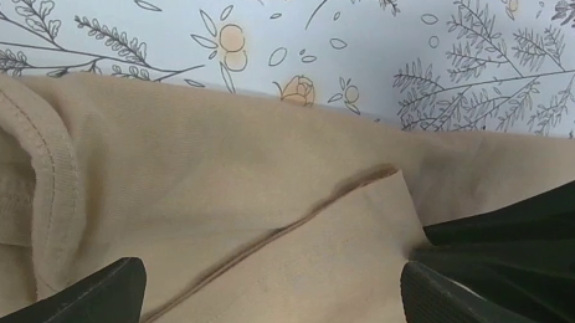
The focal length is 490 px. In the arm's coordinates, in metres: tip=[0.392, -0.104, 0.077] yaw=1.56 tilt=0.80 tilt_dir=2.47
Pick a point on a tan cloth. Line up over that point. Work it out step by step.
Tan cloth: at (273, 216)
Where the gripper would land: (199, 227)
Gap right in the image ≈ 0.033 m
Gap up in the image ≈ 0.000 m
Image right, in the arm's axes = (cos(yaw), sin(yaw)) = (cos(1.56), sin(1.56)) = (0.011, 1.000)
Image up, in the arm's axes = (-sin(yaw), cos(yaw)) = (-1.000, 0.011)
Move = gap right × image right + gap up × image up = 0.033 × (0.011, 1.000) + 0.000 × (-1.000, 0.011) = (0.000, 0.033) m
New position = tip + move = (0.392, -0.104) + (0.000, 0.033) = (0.392, -0.071) m
Distance to move = √(0.000² + 0.033²) = 0.033 m
Lined up to begin with (within 0.02 m)? 0.033 ≥ 0.02, so no
